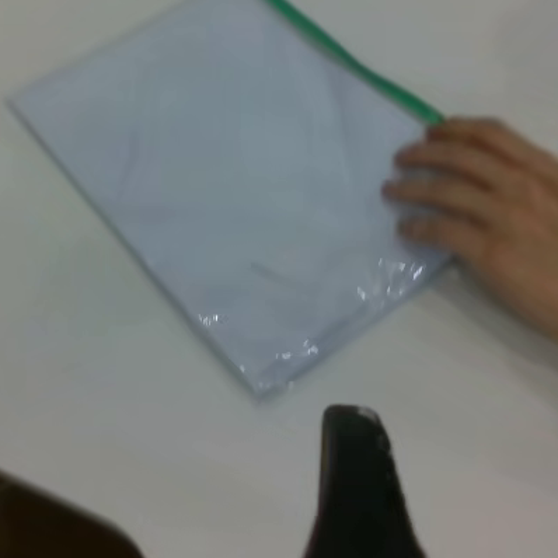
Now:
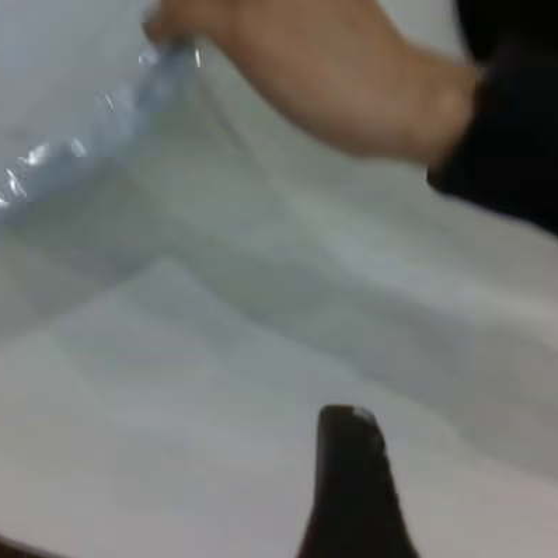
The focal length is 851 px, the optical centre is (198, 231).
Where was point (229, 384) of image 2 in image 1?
[418, 470]
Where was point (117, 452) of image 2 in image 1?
[300, 532]
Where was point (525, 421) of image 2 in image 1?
out of view
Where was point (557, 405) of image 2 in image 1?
out of view
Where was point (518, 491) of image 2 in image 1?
out of view
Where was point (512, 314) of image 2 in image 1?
out of view
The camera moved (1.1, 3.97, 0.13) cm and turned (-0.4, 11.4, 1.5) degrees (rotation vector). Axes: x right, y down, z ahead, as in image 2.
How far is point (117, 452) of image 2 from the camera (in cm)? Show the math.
Same point in image 1: (300, 532)
Lens distortion: small
With the camera's turn undone = (300, 532) rotated by (0.4, -11.4, -1.5) degrees = (138, 523)
Shift in y = 523 - 452 = 71 px
Pixels from centre = 523 - 231 = 292 px
Depth = (focal length * move down - pixels from centre * move ahead) / shift = (851 * 3.97 - 292 * 0.13) / 71 = (3378.47 - 37.96) / 71 = 3340.51 / 71 = 47.0 cm
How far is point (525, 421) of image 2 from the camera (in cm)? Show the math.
Same point in image 1: out of view, so can't triangulate
Depth ≈ 50.6 cm
